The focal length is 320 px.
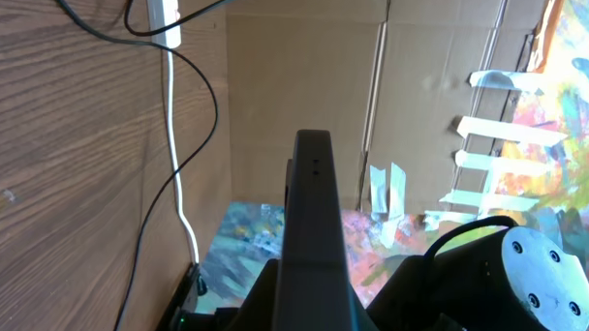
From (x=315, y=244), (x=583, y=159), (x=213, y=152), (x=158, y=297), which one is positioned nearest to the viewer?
(x=315, y=244)

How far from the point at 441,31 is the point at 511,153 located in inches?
17.84

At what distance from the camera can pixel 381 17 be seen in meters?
0.869

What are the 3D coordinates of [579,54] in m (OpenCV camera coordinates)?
(0.798, -0.310, 0.877)

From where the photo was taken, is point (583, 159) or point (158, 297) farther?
point (583, 159)

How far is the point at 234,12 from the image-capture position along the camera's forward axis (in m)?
0.882

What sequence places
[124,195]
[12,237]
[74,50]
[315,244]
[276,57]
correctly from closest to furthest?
1. [315,244]
2. [12,237]
3. [74,50]
4. [124,195]
5. [276,57]

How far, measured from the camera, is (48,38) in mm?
281

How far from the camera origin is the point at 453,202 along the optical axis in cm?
107.5

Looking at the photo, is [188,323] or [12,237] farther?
[188,323]

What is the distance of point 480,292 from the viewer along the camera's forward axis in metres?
0.175

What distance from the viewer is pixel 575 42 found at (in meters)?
0.865

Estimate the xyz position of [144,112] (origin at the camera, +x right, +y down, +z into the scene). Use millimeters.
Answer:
(-221, -78, 462)

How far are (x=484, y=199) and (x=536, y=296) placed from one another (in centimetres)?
104.4

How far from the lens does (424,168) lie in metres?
1.032

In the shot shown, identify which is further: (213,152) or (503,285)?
(213,152)

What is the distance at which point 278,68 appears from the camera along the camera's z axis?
0.931m

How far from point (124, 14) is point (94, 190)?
0.736 feet

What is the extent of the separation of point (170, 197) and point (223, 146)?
0.378 m

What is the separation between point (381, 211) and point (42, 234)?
0.980 meters

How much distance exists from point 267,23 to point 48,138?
0.725m

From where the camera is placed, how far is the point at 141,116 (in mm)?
454

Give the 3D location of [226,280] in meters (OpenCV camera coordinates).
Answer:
(-0.275, 0.462, 1.265)
